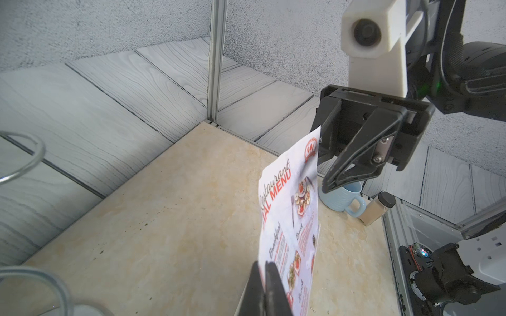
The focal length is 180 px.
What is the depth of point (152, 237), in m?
0.361
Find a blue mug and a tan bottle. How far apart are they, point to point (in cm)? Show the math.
Blue mug: at (340, 198), depth ≈ 50.1 cm
Tan bottle: at (383, 202), depth ≈ 47.6 cm
Gap in the image plane ≈ 10.7 cm
Depth gap = 50.1 - 47.6 = 2.5 cm
Distance = sqrt(gap in the image plane^2 + depth gap^2) = sqrt(10.7^2 + 2.5^2) = 11.0 cm
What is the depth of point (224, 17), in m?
0.512
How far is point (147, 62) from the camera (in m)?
0.375
